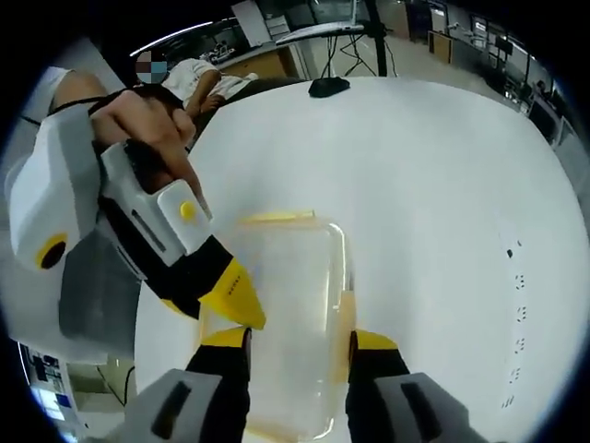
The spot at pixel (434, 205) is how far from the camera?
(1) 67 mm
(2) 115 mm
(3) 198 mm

3

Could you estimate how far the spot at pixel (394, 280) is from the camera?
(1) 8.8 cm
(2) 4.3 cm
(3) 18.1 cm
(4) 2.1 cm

3

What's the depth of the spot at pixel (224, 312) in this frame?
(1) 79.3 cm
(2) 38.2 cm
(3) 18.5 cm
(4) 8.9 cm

4

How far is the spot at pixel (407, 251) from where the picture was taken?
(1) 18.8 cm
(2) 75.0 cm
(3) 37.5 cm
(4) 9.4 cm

1

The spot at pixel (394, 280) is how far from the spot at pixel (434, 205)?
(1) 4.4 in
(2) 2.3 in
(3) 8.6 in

1

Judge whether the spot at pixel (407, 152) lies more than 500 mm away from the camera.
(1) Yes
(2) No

2

